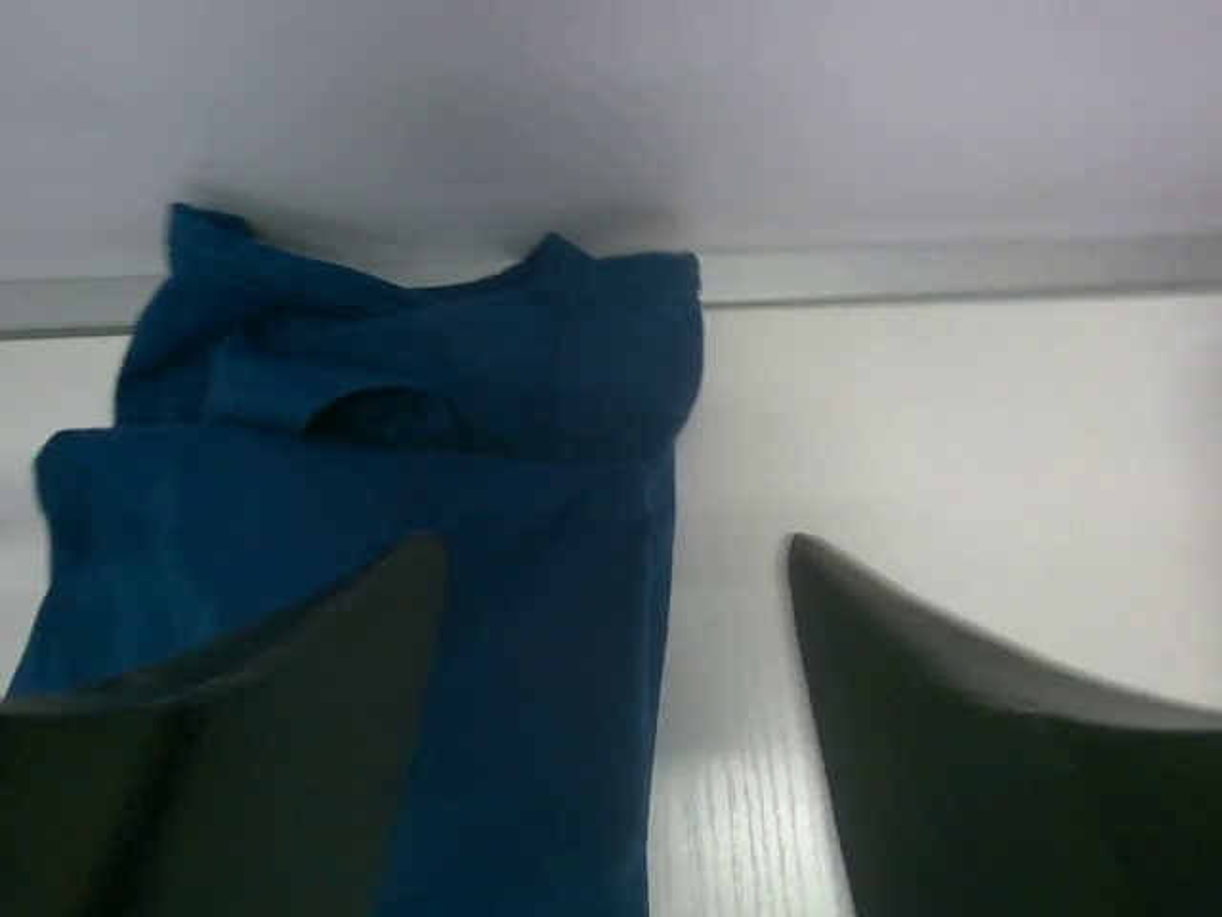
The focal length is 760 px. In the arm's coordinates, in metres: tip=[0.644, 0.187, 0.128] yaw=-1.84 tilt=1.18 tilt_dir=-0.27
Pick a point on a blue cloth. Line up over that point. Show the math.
Blue cloth: pixel (316, 411)
Where the gripper would land: (615, 599)
Offset right in the picture ≈ -0.100 m
Offset up in the picture ≈ 0.063 m
Picture right, in the arm's axes = (cos(yaw), sin(yaw)) = (cos(-1.84), sin(-1.84)) = (-0.266, -0.964)
Picture up, in the arm's axes = (-sin(yaw), cos(yaw)) = (0.964, -0.266)
Move = offset right × picture right + offset up × picture up = -0.100 × (-0.266, -0.964) + 0.063 × (0.964, -0.266) = (0.087, 0.080) m
Goal = tip + move = (0.644, 0.187) + (0.087, 0.080) = (0.731, 0.267) m
Distance to move = √(0.087² + 0.080²) = 0.118 m
Lined up already (within 0.02 m)? 0.118 ≥ 0.02, so no
